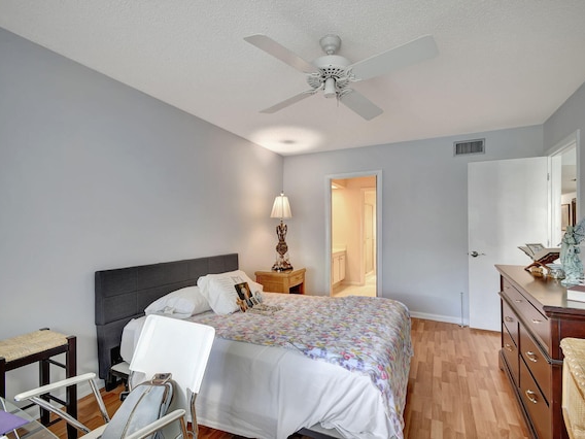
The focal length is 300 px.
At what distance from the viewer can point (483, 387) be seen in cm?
235

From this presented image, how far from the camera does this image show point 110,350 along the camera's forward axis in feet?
7.94

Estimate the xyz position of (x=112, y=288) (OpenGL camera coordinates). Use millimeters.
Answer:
(-1451, -555, -2447)

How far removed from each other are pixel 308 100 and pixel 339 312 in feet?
6.51

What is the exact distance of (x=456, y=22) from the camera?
1720 mm

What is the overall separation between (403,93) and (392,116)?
602mm

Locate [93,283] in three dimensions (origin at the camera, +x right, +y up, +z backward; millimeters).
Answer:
(-1583, -513, -2413)

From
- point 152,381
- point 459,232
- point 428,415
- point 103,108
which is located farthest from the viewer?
point 459,232

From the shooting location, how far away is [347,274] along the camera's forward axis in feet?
22.0

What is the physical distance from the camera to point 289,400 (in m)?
1.69

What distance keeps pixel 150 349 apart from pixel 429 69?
2653mm

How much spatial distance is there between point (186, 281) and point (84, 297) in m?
0.90

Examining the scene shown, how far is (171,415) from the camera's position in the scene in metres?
1.14

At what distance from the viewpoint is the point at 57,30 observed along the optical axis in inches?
75.7

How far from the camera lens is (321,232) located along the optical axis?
4.83m

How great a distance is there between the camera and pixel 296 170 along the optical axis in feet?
16.5

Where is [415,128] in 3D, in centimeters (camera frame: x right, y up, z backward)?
(155, 114, -364)

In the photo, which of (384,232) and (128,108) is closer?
(128,108)

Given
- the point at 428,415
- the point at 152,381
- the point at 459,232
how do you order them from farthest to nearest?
1. the point at 459,232
2. the point at 428,415
3. the point at 152,381

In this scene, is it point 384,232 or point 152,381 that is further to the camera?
point 384,232

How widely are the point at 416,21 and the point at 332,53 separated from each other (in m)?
0.53

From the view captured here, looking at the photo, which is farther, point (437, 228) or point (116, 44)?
point (437, 228)

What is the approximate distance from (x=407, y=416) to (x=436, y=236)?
2.60m
